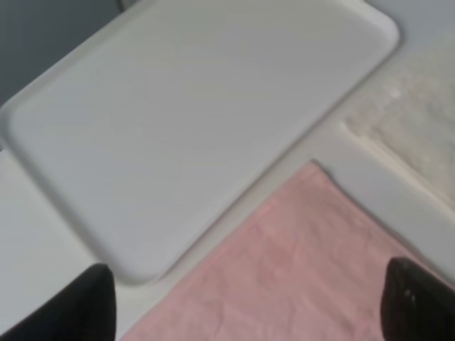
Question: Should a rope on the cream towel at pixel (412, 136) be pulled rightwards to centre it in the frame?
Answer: no

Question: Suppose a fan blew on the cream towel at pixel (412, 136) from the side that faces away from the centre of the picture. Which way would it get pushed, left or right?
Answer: left

